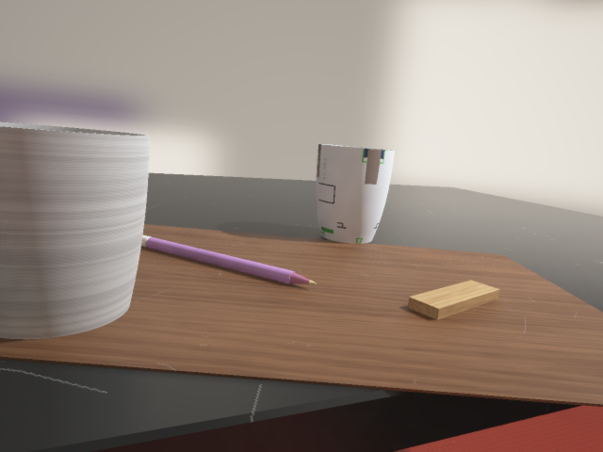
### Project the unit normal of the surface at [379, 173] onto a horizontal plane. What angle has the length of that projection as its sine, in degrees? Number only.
88

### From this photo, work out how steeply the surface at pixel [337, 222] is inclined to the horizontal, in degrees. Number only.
78

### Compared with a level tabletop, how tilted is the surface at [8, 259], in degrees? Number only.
83

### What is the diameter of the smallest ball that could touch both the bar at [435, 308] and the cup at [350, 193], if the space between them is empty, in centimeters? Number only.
11.8

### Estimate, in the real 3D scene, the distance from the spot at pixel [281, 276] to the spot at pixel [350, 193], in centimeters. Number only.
13.4

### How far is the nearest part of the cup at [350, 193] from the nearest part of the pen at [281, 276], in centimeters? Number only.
12.2

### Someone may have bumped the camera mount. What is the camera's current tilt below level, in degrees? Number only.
11

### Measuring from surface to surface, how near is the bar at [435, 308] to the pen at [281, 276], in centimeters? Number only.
5.5

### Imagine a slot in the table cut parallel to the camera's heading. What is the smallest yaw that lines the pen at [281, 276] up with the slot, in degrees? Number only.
64

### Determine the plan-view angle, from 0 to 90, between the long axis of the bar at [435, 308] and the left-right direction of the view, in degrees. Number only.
40

